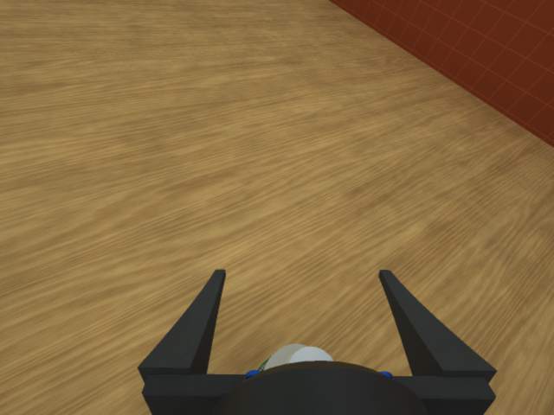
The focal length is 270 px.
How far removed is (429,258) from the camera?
33.3cm

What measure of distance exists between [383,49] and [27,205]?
2.750 feet

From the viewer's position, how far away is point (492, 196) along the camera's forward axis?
440 millimetres

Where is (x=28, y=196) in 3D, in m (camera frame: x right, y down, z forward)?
(-0.245, -0.011, 0.268)

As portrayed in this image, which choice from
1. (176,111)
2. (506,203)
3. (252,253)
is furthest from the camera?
(506,203)

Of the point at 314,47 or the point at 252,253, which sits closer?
the point at 252,253

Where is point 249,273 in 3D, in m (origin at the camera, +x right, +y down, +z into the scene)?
(-0.027, 0.066, 0.270)

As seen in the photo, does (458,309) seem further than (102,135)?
No

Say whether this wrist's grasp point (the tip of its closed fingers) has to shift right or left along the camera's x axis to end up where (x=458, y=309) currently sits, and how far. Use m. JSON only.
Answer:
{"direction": "right", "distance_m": 0.187}

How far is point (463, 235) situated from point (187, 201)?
36.5cm

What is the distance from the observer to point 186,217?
0.29 meters

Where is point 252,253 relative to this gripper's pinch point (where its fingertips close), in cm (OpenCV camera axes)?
(-3.8, 1.7, 15.4)

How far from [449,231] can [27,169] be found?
511mm

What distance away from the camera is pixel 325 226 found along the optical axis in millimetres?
327

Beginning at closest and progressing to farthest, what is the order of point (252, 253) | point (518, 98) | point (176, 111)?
point (252, 253)
point (176, 111)
point (518, 98)

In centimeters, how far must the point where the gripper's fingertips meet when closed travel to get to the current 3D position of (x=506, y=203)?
47.4

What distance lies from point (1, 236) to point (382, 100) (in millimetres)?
613

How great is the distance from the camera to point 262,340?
9.30 inches

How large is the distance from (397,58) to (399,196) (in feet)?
1.75

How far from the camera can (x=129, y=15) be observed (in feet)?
1.77

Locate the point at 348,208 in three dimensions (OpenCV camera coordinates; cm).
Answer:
(9.3, 0.2, 35.4)

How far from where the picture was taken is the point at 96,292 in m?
0.23

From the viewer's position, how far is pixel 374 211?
36.1 centimetres

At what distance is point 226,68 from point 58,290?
0.43 metres

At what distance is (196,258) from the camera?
26.8 centimetres
